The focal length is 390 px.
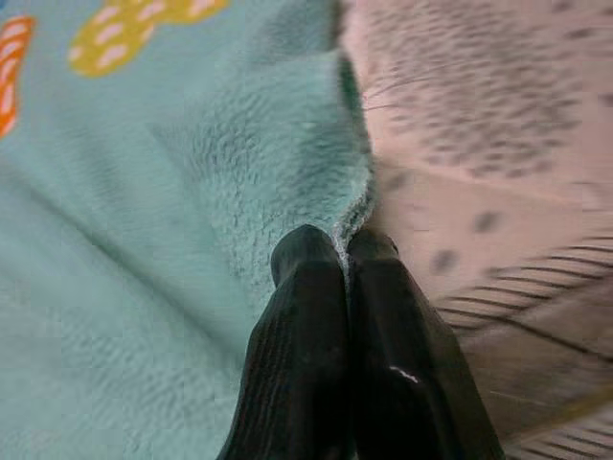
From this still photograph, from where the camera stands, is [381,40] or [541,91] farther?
[381,40]

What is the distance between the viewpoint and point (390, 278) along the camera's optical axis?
0.231 ft

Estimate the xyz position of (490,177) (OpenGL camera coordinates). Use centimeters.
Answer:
(5.3, 1.5, -11.3)

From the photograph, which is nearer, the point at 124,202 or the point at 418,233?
the point at 418,233

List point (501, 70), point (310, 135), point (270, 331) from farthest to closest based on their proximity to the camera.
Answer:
1. point (501, 70)
2. point (310, 135)
3. point (270, 331)

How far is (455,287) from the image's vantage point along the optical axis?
0.096 meters

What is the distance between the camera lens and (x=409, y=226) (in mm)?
105

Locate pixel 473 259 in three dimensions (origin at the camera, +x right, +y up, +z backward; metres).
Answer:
(0.043, -0.008, -0.100)

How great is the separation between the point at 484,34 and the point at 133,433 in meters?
0.170

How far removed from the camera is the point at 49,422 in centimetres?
11.7

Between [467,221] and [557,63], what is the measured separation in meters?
0.065

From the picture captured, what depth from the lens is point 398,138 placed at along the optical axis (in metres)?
0.118

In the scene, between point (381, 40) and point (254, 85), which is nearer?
point (254, 85)

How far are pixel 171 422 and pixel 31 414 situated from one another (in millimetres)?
49

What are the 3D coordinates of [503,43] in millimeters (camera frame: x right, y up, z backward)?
(69, 64, -136)

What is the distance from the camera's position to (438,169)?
0.378 feet

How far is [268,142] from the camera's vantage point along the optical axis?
10.4 centimetres

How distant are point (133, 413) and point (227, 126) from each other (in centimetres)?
8.4

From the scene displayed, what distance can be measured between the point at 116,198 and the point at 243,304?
0.069 metres

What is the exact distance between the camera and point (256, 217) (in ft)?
0.348

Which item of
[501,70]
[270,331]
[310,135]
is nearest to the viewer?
[270,331]

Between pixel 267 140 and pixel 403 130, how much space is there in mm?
44

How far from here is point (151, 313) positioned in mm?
121
